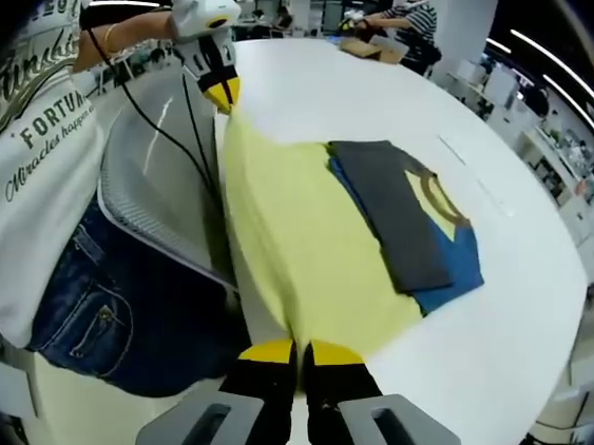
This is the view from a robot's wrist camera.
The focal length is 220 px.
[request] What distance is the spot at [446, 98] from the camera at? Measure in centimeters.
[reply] Around 80.0 centimeters.
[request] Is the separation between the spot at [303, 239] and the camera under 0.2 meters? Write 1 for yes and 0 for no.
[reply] 0
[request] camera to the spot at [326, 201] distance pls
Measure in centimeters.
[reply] Around 31.3 centimeters.
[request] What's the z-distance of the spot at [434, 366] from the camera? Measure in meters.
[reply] Around 0.191 meters.
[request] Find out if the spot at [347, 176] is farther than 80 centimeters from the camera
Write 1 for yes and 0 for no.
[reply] 0
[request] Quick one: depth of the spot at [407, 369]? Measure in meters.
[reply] Around 0.191 meters.
